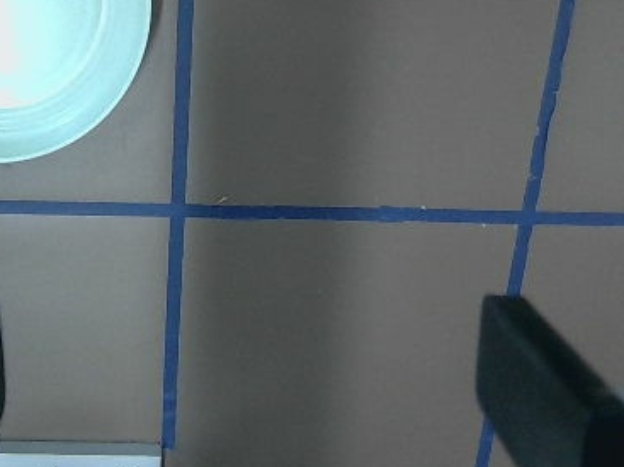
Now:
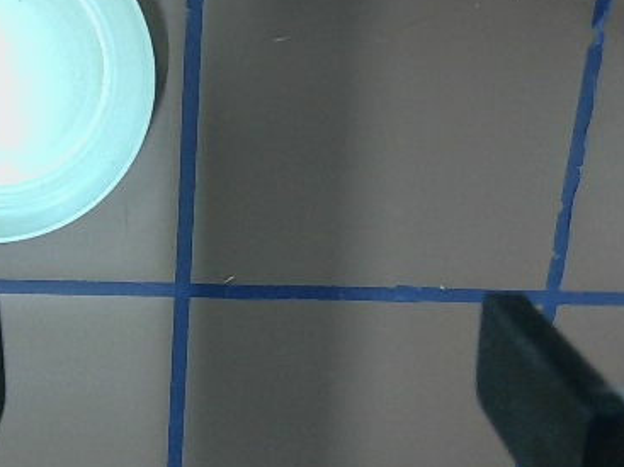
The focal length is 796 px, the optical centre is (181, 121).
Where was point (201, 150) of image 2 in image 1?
[195, 76]
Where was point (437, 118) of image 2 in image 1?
[421, 44]
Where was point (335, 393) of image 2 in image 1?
[322, 308]
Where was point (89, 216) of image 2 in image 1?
[88, 140]
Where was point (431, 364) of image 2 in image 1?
[412, 281]
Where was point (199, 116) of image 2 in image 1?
[193, 43]
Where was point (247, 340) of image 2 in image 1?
[239, 258]
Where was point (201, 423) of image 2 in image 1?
[195, 337]
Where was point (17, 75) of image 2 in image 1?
[19, 3]
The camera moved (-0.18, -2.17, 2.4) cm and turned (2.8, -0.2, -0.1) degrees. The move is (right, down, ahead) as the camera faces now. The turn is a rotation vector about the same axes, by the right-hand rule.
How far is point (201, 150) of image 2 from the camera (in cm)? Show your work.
Same point in image 1: (195, 76)
Lens distortion: small
Without the rotation = (195, 76) rotated by (-2.8, 0.2, 0.1) degrees = (198, 115)
Disparity in y = 115 − 150 = -35 px
Pixels from centre = 115 − 121 = -6 px
Depth = (focal length × move down − pixels from centre × move ahead) ÷ disparity = (796 × (-2.17) − (-6) × 2.4) ÷ (-35) = (-1727.32 − (-14.4)) ÷ (-35) = -1712.92 ÷ (-35) = 48.9 cm
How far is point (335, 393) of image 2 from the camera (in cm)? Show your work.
Same point in image 1: (322, 308)
Lens distortion: small
Without the rotation = (322, 308) rotated by (-2.8, 0.2, 0.1) degrees = (326, 350)
Disparity in y = 350 − 393 = -43 px
Pixels from centre = 350 − 121 = 229 px
Depth = (focal length × move down − pixels from centre × move ahead) ÷ disparity = (796 × (-2.17) − 229 × 2.4) ÷ (-43) = (-1727.32 − 549.6) ÷ (-43) = -2276.92 ÷ (-43) = 53.0 cm
